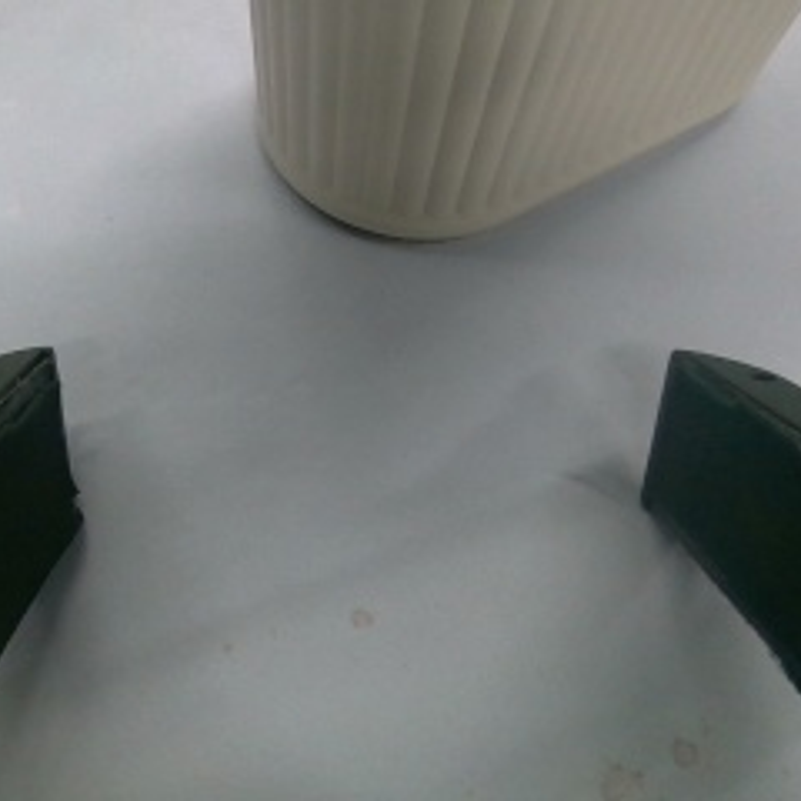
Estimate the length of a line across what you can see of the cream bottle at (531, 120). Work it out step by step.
Real size ≈ 8.0 cm
Opposite edges: (258, 120), (705, 120)
Size in the image = 705 − 258 = 447 px
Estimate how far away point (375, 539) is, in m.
0.10
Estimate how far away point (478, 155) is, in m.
0.10
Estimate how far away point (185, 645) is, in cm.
9.5
